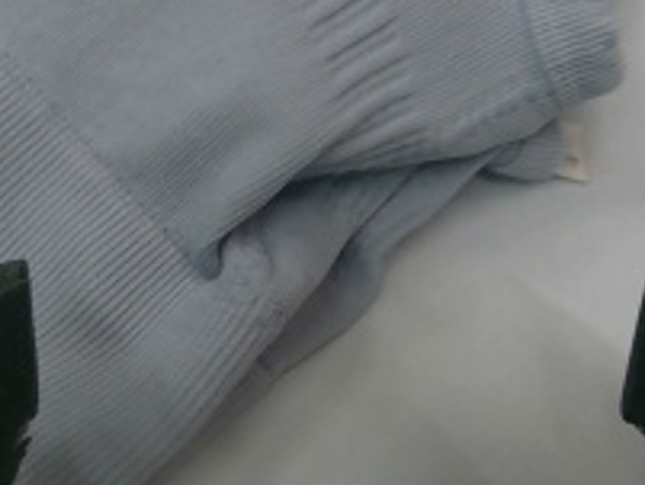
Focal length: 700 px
[request] From where this photo was taken, how far away is the spot at pixel (x=511, y=403)?
1: 13.2 cm 2: 28.7 cm
[reply] 1: 13.2 cm
[request] From where this photo was taken, how far away is the spot at pixel (x=495, y=123)?
1: 3.9 cm 2: 13.6 cm 3: 7.3 cm
[reply] 2: 13.6 cm
[request] From where this photo was taken, how far away is the spot at pixel (x=146, y=24)?
1: 23.0 cm 2: 12.9 cm
[reply] 2: 12.9 cm
[request] From where this photo was taken, how far away is the spot at pixel (x=293, y=322)?
1: 13.5 cm 2: 6.4 cm
[reply] 1: 13.5 cm
[request] From where this photo was taken, how far away is the spot at pixel (x=27, y=245)?
1: 12.6 cm 2: 23.2 cm
[reply] 1: 12.6 cm
[request] From where this photo was taken, how far away is the spot at pixel (x=572, y=342)?
1: 14.0 cm 2: 23.6 cm
[reply] 1: 14.0 cm
[request] the depth at the spot at pixel (x=146, y=8)?
1: 6.4 cm 2: 12.9 cm 3: 3.2 cm
[reply] 2: 12.9 cm
